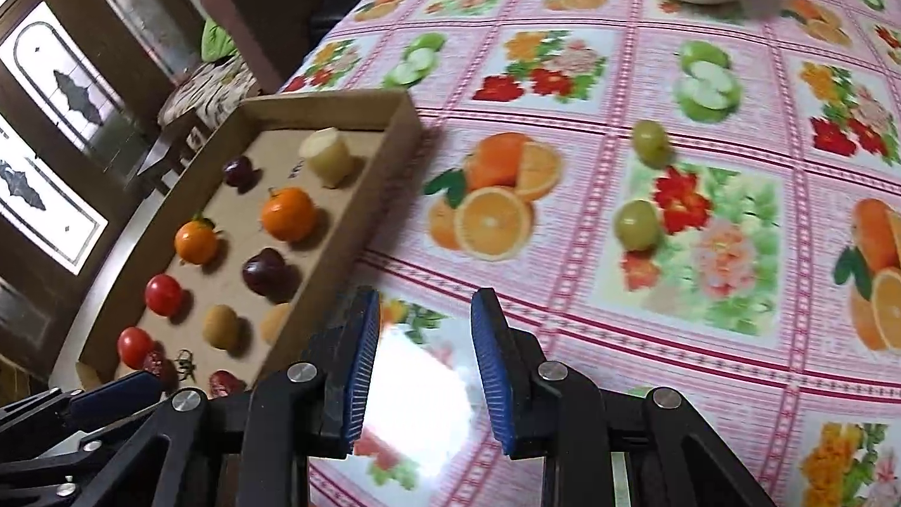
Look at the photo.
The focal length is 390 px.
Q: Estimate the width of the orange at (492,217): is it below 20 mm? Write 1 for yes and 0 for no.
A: 0
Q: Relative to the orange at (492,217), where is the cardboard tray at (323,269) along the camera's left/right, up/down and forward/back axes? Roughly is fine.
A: left: 89 mm, down: 26 mm, back: 19 mm
